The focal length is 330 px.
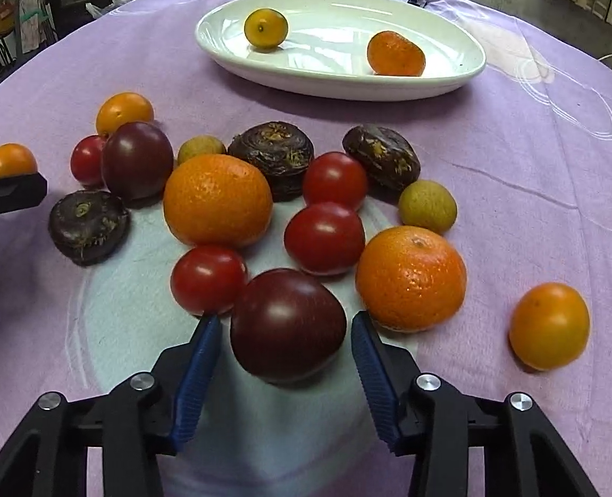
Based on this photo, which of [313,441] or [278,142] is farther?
[278,142]

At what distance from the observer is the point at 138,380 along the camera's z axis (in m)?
0.07

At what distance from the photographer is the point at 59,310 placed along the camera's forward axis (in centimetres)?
12.2

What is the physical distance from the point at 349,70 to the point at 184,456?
261mm

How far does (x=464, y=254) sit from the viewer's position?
14.7cm

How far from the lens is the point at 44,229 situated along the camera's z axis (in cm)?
14.8

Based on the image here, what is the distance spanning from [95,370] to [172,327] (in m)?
0.04

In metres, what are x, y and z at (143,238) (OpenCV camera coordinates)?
(-0.079, -0.005, 0.147)

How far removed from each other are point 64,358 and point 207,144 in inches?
4.91

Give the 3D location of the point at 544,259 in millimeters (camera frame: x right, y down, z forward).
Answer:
(133, 7, 147)

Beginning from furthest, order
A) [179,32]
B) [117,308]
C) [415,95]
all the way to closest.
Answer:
[179,32]
[415,95]
[117,308]

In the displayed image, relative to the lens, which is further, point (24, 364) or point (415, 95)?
point (415, 95)

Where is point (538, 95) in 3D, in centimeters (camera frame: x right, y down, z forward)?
(23.5, -14.8, 24.0)

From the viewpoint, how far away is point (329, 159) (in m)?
0.14

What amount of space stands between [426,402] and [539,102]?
310 mm

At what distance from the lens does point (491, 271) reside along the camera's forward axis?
0.14 m

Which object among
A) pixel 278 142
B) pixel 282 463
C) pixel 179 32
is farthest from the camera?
pixel 179 32

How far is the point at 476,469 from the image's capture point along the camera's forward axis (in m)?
0.09

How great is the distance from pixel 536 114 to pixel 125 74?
377mm

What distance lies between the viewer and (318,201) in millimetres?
143

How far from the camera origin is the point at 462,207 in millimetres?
164

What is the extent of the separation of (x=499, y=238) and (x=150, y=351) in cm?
17.5

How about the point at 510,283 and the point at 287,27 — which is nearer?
the point at 510,283
